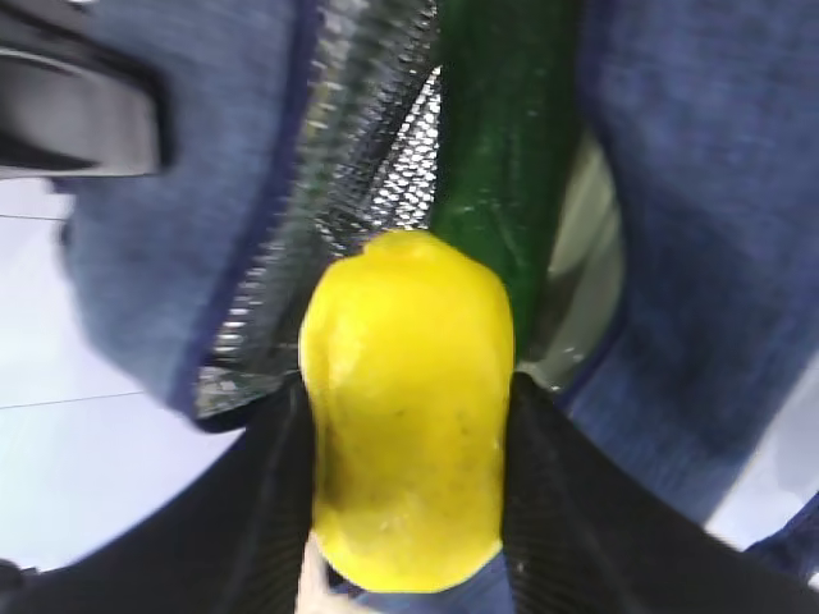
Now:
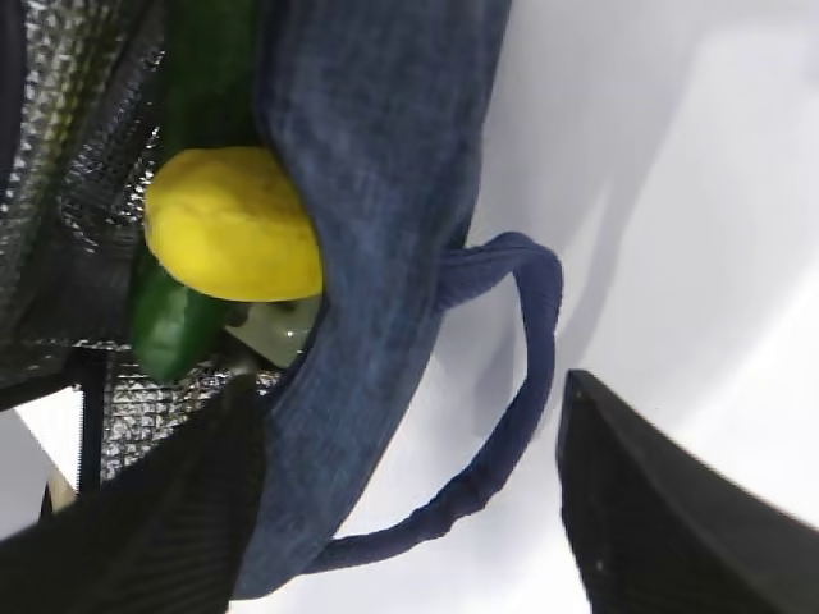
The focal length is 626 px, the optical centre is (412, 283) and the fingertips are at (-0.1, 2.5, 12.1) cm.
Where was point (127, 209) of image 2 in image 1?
[371, 212]
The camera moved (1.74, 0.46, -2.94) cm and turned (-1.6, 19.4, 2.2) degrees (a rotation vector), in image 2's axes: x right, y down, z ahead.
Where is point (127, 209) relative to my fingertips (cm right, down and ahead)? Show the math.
In image 1: (371, 212)
Lens distortion: too large to triangulate
Depth: about 31.2 cm
Right of the camera = (x - centre x) * depth / focal length = (127 - 412) * 31.2 / 626 = -14.2 cm
Down from the camera = (y - centre y) * depth / focal length = (209 - 283) * 31.2 / 626 = -3.7 cm
From the fingertips = (right, down, depth) - fingertips = (-14.2, -3.7, 31.2) - (-0.1, 2.5, 12.1) = (-14.1, -6.2, 19.1) cm
Would the fingertips close on that exact spot? no
